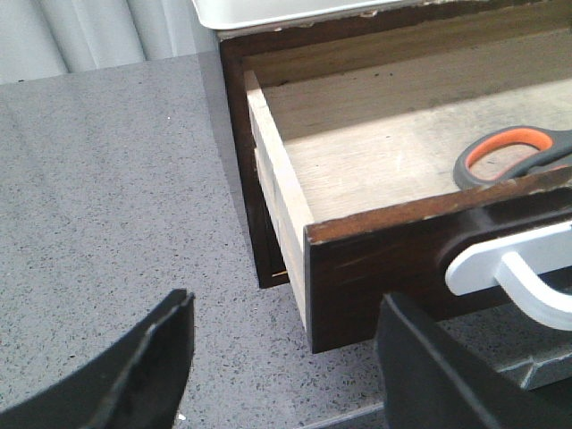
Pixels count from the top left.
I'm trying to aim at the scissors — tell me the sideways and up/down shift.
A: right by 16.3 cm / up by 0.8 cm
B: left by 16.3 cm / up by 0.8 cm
A: right by 16.3 cm / up by 0.8 cm
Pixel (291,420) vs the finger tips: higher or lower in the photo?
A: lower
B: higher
A: lower
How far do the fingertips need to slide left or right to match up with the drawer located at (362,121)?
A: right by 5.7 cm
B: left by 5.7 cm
A: right by 5.7 cm
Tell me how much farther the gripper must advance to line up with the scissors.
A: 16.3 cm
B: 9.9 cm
A: 16.3 cm
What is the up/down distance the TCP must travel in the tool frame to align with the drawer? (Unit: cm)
up by 1.3 cm
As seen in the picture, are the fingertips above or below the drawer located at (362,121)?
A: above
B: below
B: below
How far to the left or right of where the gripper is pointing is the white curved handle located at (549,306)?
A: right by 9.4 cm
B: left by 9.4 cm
A: right by 9.4 cm
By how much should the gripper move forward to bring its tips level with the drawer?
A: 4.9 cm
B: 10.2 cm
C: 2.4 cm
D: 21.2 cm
D: 21.2 cm
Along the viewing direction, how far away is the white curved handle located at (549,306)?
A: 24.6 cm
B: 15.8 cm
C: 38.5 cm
B: 15.8 cm
